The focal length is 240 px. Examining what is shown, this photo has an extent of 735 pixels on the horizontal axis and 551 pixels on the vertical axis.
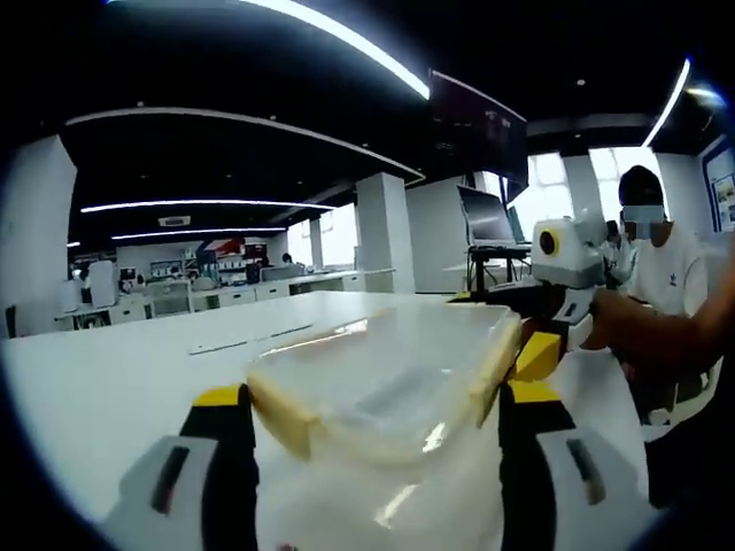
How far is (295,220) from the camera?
5857mm

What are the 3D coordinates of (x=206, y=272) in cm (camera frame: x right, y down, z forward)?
(-395.2, -4.0, 473.7)

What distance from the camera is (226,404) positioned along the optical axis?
0.076 metres

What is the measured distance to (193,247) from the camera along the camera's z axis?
522.0 centimetres

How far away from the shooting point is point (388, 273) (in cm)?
439.6

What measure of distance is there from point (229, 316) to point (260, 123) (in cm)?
254.1

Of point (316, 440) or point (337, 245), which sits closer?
point (316, 440)

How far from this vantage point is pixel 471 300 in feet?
0.834

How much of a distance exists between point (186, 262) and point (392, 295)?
6.496 meters

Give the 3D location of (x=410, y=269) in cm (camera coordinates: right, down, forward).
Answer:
(73.4, -10.3, 480.1)

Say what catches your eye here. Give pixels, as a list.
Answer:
- storage box [396,385]

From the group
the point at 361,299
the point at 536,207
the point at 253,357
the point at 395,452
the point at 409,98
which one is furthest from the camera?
the point at 536,207

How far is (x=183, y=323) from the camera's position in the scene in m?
0.596

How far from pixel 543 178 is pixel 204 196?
259.21 inches

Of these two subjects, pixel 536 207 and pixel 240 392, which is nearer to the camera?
pixel 240 392

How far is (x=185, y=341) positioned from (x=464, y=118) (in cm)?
110.9

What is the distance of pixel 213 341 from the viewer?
1.372 ft

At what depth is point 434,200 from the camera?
4979 mm
